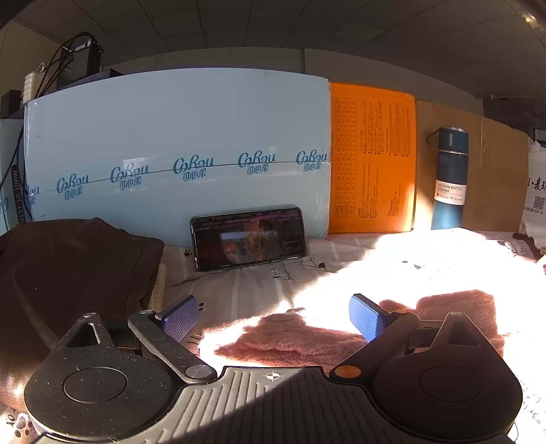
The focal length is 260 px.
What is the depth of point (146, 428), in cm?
3.7
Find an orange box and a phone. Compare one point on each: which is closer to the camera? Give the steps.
Orange box: at (374, 139), depth ~ 41.8 cm
Phone: at (238, 239), depth ~ 33.9 cm
Comparison: 33.9 < 41.8
Closer to the camera: phone
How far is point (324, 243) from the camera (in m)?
0.380
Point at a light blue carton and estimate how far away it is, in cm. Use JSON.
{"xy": [145, 153], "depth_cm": 28.1}
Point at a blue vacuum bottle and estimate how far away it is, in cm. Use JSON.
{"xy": [452, 165], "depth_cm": 36.6}
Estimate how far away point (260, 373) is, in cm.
6.1
